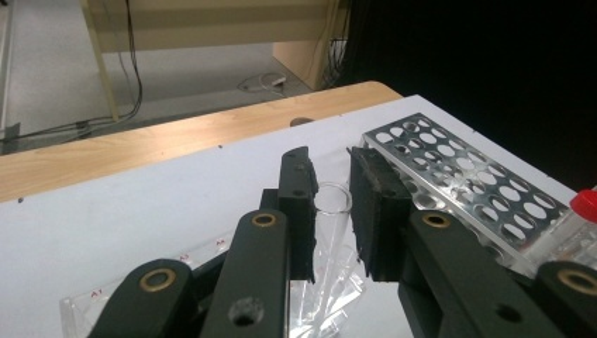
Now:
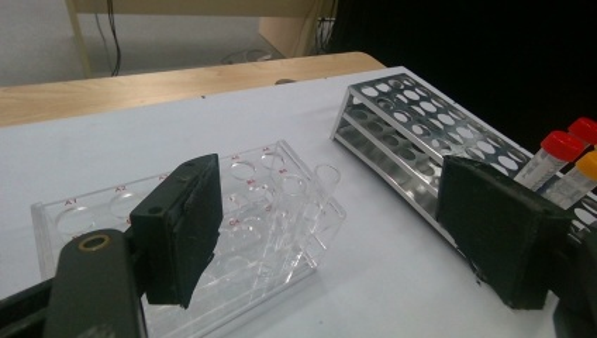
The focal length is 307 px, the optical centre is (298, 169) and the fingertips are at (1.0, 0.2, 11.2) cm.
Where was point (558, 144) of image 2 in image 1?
[588, 206]
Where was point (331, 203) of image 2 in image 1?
[352, 279]
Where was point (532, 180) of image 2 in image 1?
[563, 236]
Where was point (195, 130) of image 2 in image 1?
[213, 184]
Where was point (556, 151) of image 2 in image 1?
[587, 213]
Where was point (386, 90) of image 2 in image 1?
[400, 134]
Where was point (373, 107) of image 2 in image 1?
[388, 155]
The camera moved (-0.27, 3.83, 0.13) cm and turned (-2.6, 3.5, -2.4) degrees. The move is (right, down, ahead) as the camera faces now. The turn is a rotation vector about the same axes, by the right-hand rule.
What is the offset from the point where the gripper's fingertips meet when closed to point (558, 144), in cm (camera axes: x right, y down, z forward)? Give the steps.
In image 1: (588, 206)
Lens distortion: small
Corrected for the turn = (588, 206) rotated by (2.6, -3.5, 2.4) degrees = (552, 201)
Disparity in y = 201 - 144 = 57 px
Pixels from centre = 201 - 169 = 32 px
Depth = (focal length × move down - pixels from centre × move ahead) / disparity = (307 × 3.83 - 32 × 0.13) / 57 = (1175.81 - 4.16) / 57 = 1171.65 / 57 = 20.6 cm
Right of the camera ≈ 17.6 cm
Down from the camera ≈ -1.7 cm
Offset = (right, down, depth) - fingertips = (17.6, -1.7, 20.6) - (1.0, 0.2, 11.2) = (16.6, -1.9, 9.4) cm
Would the fingertips close on that exact spot? no
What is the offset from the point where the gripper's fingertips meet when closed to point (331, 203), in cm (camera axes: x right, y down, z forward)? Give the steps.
In image 1: (352, 279)
Lens distortion: small
Corrected for the turn = (352, 279) rotated by (2.6, -3.5, 2.4) degrees = (328, 264)
Disparity in y = 264 - 203 = 61 px
Pixels from centre = 264 - 169 = 95 px
Depth = (focal length × move down - pixels from centre × move ahead) / disparity = (307 × 3.83 - 95 × 0.13) / 61 = (1175.81 - 12.35) / 61 = 1163.46 / 61 = 19.1 cm
Right of the camera = (x - centre x) × depth / focal length = (331 - 298) × 19.1 / 307 = 2.1 cm
Down from the camera = (y - centre y) × depth / focal length = (203 - 169) × 19.1 / 307 = 2.1 cm
Offset = (right, down, depth) - fingertips = (2.1, 2.1, 19.1) - (1.0, 0.2, 11.2) = (1.1, 1.9, 7.9) cm
Would the fingertips close on that exact spot? no
